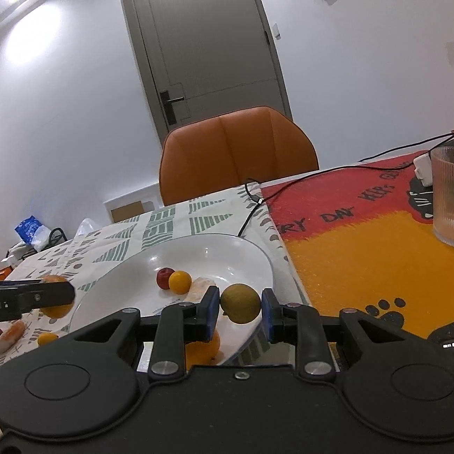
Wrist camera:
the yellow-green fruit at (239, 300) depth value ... 13cm
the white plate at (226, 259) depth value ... 27cm
